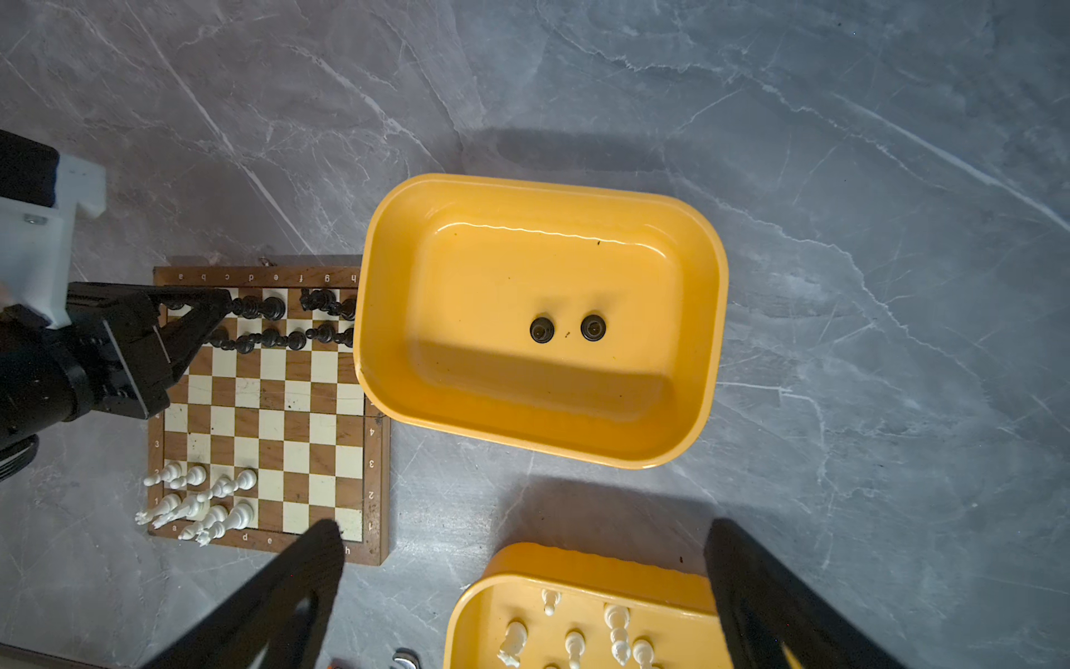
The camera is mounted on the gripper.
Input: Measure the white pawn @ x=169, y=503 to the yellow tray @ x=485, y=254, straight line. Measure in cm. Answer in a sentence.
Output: The distance of the white pawn @ x=169, y=503 from the yellow tray @ x=485, y=254 is about 35.7 centimetres.
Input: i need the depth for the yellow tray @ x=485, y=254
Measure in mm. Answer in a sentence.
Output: The camera sees the yellow tray @ x=485, y=254 at a depth of 318 millimetres.
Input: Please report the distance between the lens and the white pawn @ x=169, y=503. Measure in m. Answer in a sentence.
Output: The camera sees the white pawn @ x=169, y=503 at a depth of 0.342 metres.
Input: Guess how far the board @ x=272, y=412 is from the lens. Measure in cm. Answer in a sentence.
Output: The camera sees the board @ x=272, y=412 at a depth of 33.7 centimetres.
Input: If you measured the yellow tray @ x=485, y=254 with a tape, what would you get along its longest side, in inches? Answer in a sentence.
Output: The overall length of the yellow tray @ x=485, y=254 works out to 9.6 inches.
